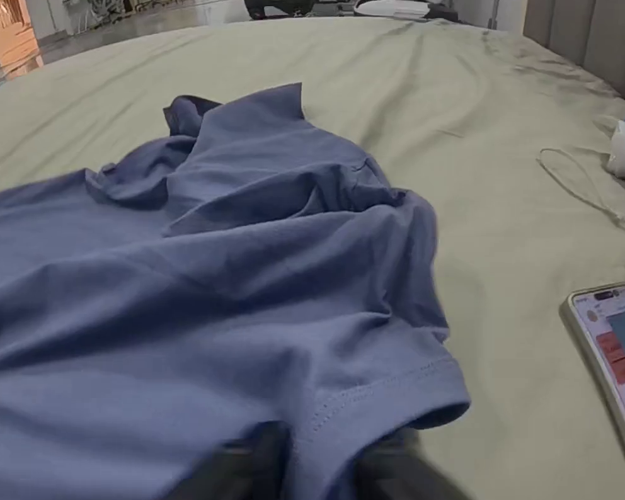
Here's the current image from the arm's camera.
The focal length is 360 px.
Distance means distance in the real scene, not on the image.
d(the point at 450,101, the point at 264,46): 38 cm
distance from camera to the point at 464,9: 307 cm
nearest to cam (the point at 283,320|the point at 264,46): the point at 283,320
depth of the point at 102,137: 35 cm
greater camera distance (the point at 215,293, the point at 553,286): the point at 553,286
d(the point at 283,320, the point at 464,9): 424 cm
